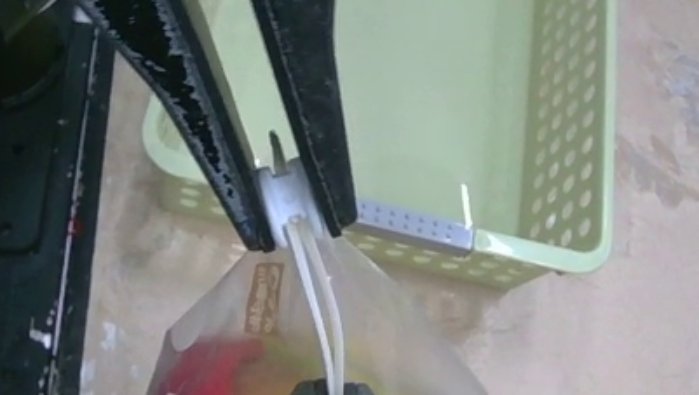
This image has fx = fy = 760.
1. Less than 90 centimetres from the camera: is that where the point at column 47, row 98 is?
yes
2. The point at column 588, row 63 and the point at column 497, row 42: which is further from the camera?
the point at column 497, row 42
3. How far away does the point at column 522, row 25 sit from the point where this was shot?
48 centimetres
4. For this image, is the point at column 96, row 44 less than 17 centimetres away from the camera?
no
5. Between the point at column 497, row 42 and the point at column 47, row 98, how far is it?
27 centimetres
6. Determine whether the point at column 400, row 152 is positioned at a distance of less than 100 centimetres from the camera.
yes
